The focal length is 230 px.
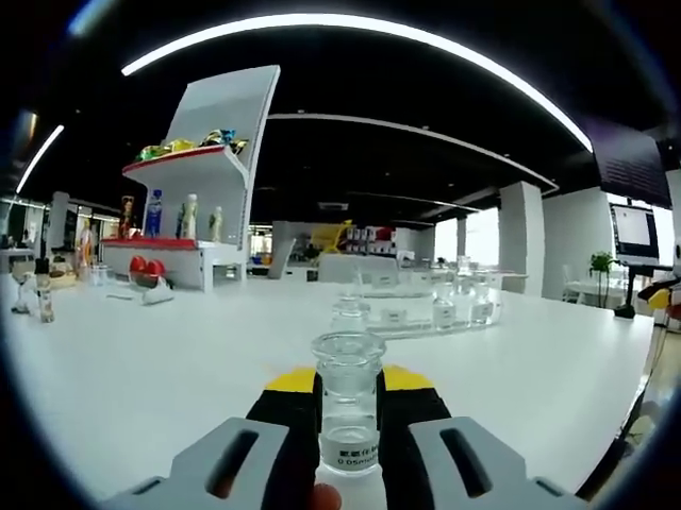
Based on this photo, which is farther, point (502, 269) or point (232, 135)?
point (502, 269)

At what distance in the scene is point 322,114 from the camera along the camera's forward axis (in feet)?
8.18

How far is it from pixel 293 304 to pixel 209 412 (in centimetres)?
47.6

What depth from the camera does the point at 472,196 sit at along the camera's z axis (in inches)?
182.96

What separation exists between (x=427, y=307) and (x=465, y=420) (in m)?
0.37

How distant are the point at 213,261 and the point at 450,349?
2.494 feet

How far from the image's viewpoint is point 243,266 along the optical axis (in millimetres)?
997

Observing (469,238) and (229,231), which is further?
(469,238)

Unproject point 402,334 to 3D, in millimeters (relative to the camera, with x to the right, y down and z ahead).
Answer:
(97, 133, 371)

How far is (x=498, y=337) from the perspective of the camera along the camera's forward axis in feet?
1.11

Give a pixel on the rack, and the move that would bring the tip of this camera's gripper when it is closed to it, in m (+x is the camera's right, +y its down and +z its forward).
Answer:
(420, 319), offset (0.135, 0.060, 0.259)

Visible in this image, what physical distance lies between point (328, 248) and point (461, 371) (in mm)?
2587

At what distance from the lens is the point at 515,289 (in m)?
3.37

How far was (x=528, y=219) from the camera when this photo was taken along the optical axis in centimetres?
319.8

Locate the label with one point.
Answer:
[356,457]

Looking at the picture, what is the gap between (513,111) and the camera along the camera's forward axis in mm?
1820

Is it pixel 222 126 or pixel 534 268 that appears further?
pixel 534 268

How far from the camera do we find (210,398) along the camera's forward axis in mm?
149

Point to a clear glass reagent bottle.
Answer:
(348,409)

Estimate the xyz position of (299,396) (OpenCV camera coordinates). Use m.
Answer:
(-0.019, 0.054, 0.074)
